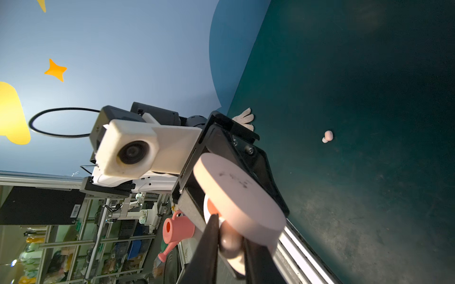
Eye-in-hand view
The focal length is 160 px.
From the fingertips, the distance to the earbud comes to 0.019 meters.
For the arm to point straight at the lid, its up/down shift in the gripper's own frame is 0.029 meters up.
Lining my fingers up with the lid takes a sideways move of 0.004 meters right.
